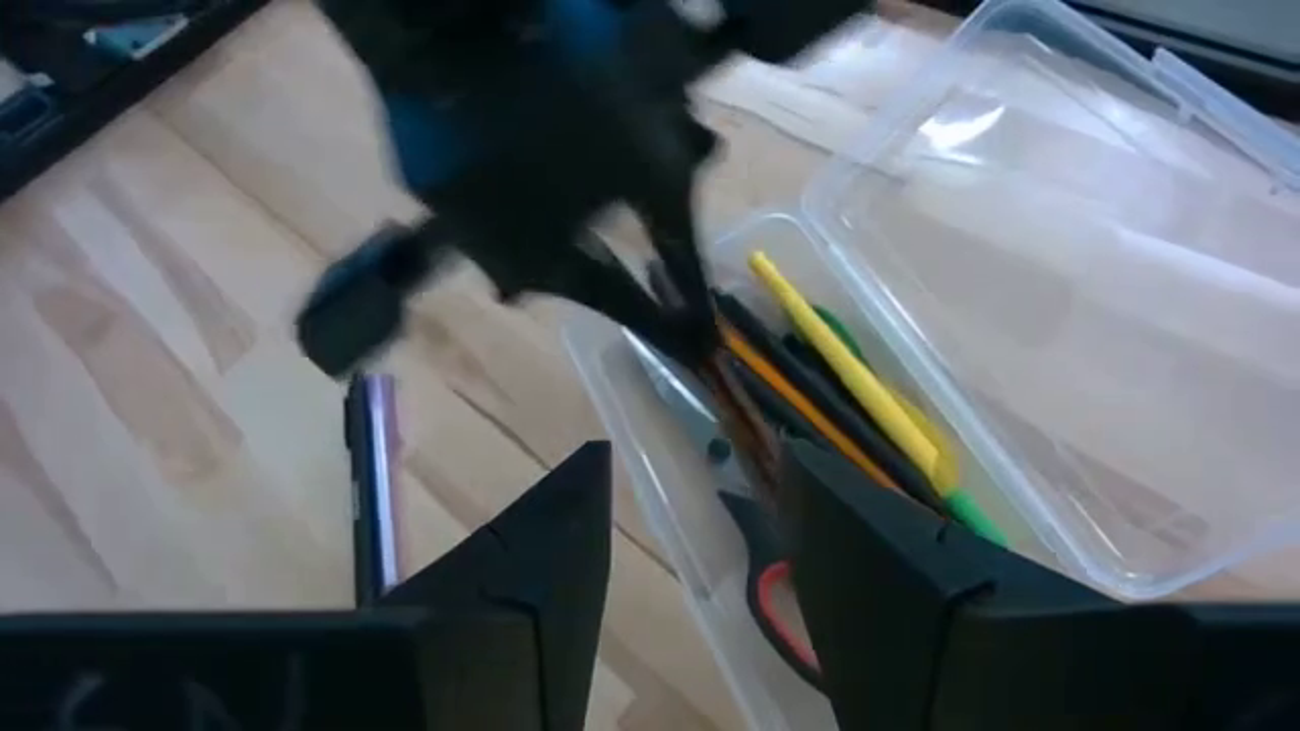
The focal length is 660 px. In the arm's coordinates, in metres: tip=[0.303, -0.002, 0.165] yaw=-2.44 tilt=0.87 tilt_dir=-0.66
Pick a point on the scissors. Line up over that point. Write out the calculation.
Scissors: at (768, 565)
Where the gripper would land: (774, 613)
Gap right in the image ≈ -0.001 m
Gap up in the image ≈ 0.019 m
Image right, in the arm's axes = (cos(yaw), sin(yaw)) = (cos(-2.44), sin(-2.44)) = (-0.764, -0.645)
Image up, in the arm's axes = (-sin(yaw), cos(yaw)) = (0.645, -0.764)
Move = gap right * image right + gap up * image up = -0.001 * (-0.764, -0.645) + 0.019 * (0.645, -0.764) = (0.013, -0.014) m
Target = tip + move = (0.303, -0.002) + (0.013, -0.014) = (0.316, -0.016) m
Length of the move = sqrt(0.013^2 + (-0.014)^2) = 0.019 m
Lined up already (within 0.02 m)? 0.019 < 0.02, so yes
